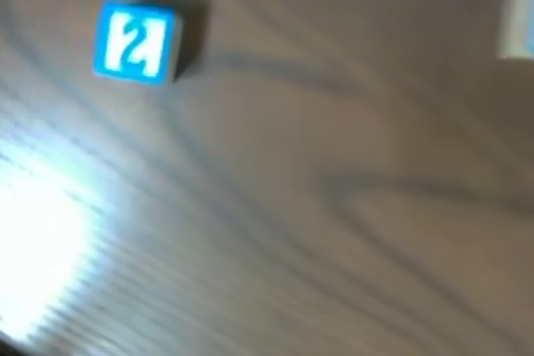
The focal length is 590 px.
Is the block at (138, 28)'s width under 1 cm?
no
